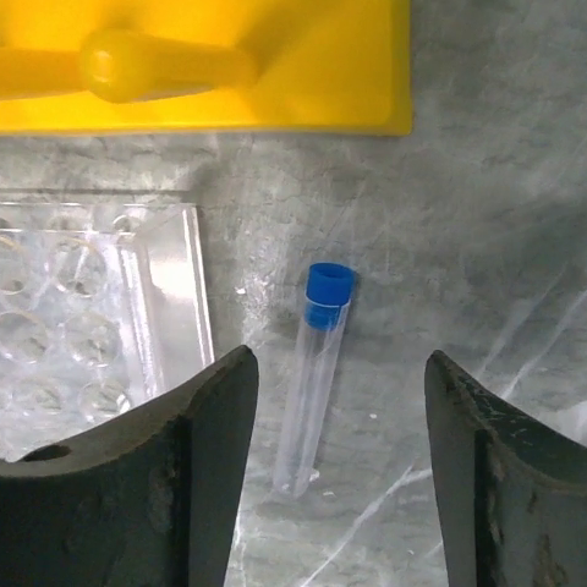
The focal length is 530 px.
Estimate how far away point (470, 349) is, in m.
0.162
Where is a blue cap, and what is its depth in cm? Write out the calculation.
Location: (330, 285)
Opposite edges: (328, 329), (331, 265)
Size in pixels = sqrt((331 - 328)^2 + (329 - 265)^2) = 64 px
True size: about 1.9 cm
Distance from the camera = focal length * true size / size in pixels = 530 * 1.9 / 64 = 15.7 cm
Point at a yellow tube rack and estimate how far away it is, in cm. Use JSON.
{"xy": [126, 67], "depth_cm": 5.9}
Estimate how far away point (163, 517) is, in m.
0.079
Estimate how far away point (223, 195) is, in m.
0.148
